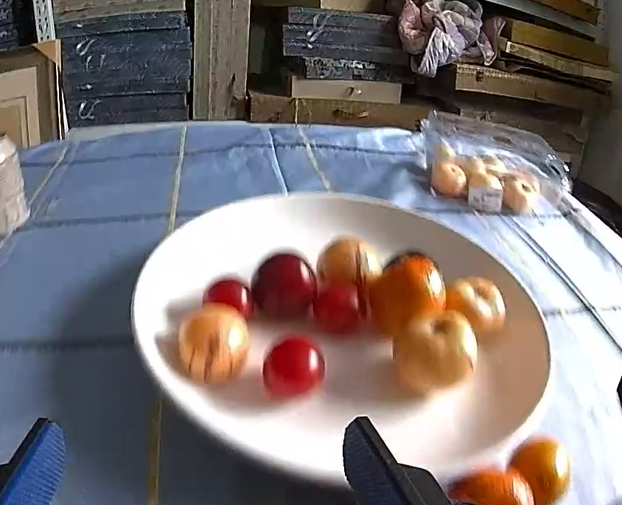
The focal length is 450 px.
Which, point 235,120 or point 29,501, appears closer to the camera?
point 29,501

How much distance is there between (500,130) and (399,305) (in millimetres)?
363

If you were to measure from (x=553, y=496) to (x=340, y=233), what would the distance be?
25.0cm

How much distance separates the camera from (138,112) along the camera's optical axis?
49.68 inches

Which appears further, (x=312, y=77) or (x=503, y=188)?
(x=312, y=77)

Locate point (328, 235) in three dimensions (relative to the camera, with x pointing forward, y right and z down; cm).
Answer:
(36.3, 1.4, -1.4)

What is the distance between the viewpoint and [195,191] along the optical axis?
443 millimetres

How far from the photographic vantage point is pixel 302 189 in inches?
18.23

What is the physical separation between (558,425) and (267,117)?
4.059ft

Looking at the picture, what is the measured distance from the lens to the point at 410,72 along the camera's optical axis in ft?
4.402

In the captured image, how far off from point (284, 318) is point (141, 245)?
0.485 ft

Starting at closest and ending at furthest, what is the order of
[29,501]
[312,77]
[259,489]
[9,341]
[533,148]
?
[29,501] → [259,489] → [9,341] → [533,148] → [312,77]

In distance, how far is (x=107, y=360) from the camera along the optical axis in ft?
0.791

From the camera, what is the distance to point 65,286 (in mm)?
294

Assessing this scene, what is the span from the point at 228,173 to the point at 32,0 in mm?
1078

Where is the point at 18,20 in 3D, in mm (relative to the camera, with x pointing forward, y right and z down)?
(1040, -827, -751)

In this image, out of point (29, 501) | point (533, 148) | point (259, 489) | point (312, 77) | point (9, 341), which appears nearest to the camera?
point (29, 501)

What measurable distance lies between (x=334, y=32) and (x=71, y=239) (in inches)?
45.05

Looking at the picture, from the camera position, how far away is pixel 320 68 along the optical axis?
1.277m

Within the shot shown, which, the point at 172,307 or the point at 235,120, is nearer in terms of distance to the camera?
the point at 172,307

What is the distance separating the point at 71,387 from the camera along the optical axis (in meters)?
0.220

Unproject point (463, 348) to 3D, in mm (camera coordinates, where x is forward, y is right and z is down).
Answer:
(224, 81, 47)

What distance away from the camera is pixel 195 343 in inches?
8.55
